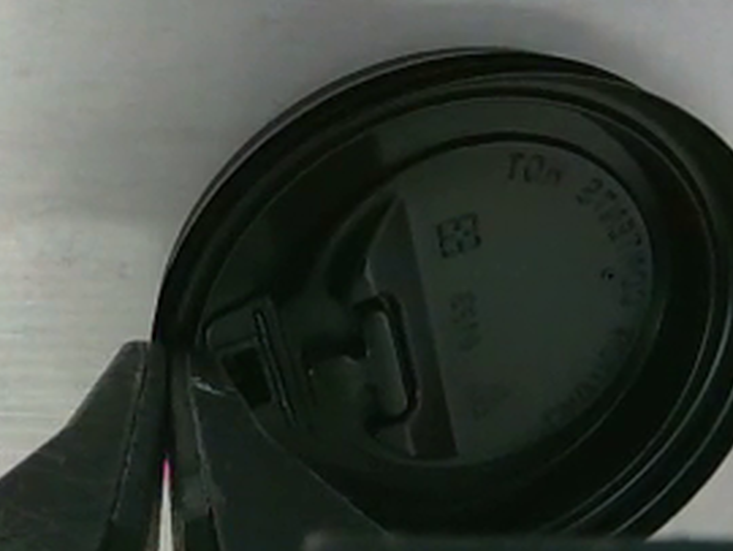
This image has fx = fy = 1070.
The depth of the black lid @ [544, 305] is 0.178 meters.
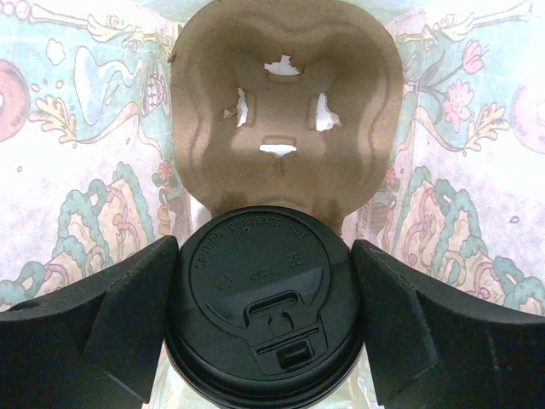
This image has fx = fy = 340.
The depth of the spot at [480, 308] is 0.073 meters.
